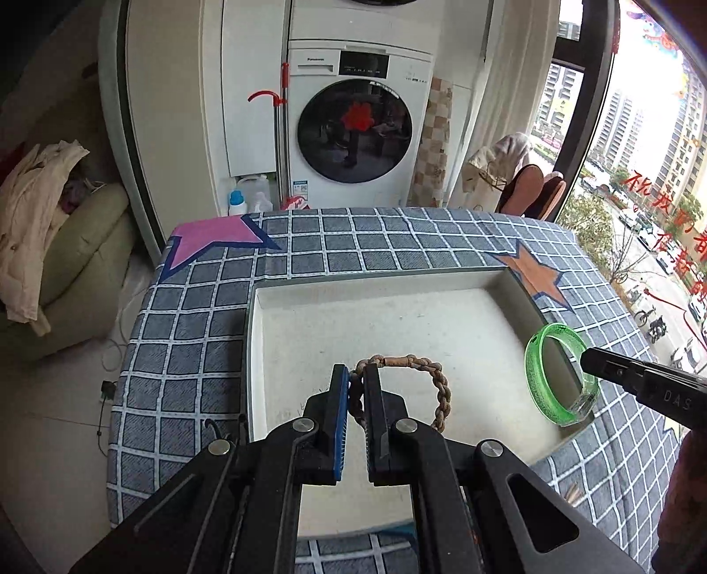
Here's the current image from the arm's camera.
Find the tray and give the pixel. (x=513, y=283)
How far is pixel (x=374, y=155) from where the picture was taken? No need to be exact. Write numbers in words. One hundred eight centimetres.
